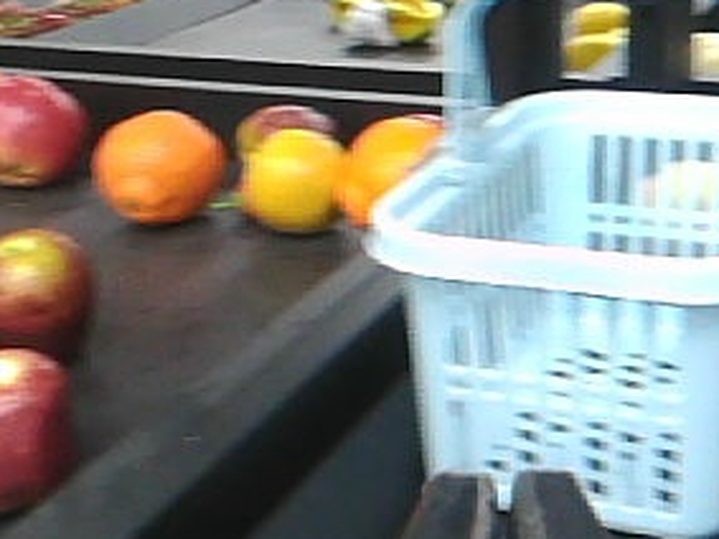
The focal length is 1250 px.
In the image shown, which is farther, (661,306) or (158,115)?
(158,115)

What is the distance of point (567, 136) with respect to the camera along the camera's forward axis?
2.507ft

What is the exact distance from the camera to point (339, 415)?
654mm

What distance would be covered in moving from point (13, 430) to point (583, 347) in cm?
27.9

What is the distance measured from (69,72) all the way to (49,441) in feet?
2.64

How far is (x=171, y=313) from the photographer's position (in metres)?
0.88

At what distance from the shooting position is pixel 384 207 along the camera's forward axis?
1.928 feet

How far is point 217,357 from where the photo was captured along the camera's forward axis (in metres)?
0.81

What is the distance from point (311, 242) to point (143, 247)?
130 millimetres

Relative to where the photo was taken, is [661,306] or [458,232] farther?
[458,232]

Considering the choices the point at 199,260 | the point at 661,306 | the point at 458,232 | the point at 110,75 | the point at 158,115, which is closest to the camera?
the point at 661,306

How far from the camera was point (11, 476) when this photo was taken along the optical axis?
2.082 feet

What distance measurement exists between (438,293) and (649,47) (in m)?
0.52

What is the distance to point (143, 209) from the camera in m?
1.02

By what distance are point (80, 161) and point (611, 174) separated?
0.63 meters

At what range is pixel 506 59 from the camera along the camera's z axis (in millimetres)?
1068

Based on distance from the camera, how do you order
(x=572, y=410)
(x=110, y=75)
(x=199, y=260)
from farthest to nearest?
1. (x=110, y=75)
2. (x=199, y=260)
3. (x=572, y=410)

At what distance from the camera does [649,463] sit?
1.830 feet

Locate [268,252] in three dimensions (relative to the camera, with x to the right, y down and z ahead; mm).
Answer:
(-70, -12, 977)

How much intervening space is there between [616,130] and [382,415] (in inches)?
9.10

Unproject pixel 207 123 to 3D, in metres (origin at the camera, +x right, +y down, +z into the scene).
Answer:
(-0.142, -0.136, 1.199)

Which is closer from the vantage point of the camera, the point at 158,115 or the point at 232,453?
the point at 232,453

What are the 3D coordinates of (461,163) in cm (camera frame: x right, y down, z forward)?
(5.3, -5.6, 66.2)
